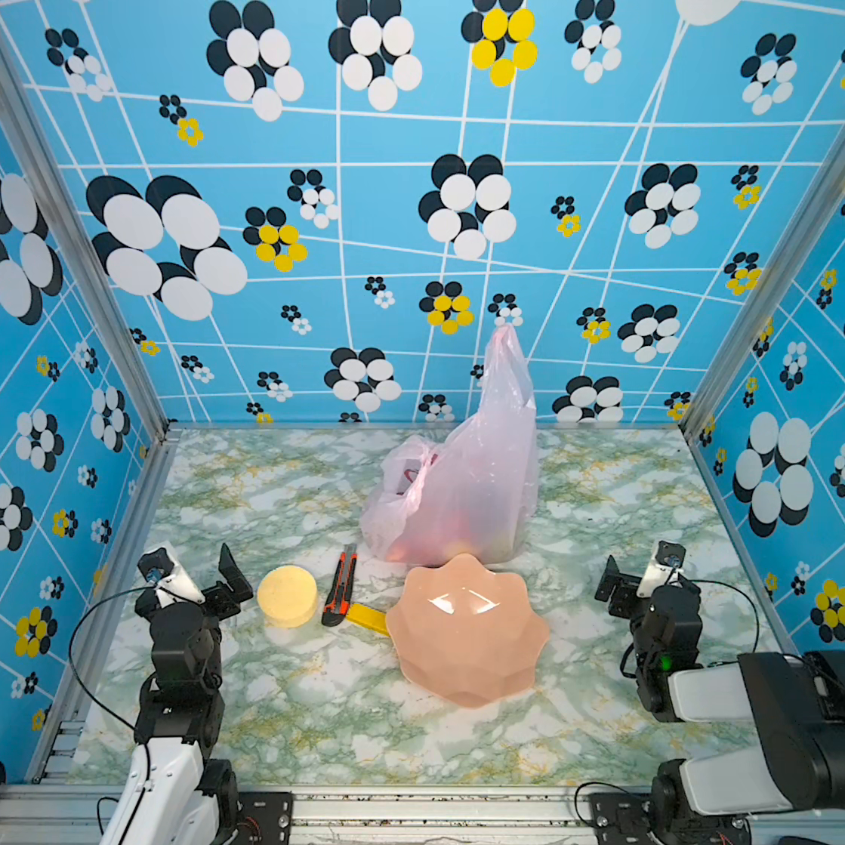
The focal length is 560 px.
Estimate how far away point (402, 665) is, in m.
0.864
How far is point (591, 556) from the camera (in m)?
1.026
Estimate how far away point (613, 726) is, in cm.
83.5
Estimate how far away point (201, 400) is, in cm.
122.5
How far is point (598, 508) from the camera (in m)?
1.092
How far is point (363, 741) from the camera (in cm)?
82.4
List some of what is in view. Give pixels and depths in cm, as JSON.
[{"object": "pink plastic bag", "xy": [465, 493], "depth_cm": 90.1}, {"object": "yellow flat piece", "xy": [363, 616], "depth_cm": 93.8}, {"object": "pink scalloped fruit plate", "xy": [464, 631], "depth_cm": 92.7}]
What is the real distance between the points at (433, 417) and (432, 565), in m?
0.414
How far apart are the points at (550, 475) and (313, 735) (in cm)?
67.1
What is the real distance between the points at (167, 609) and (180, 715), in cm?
11.6
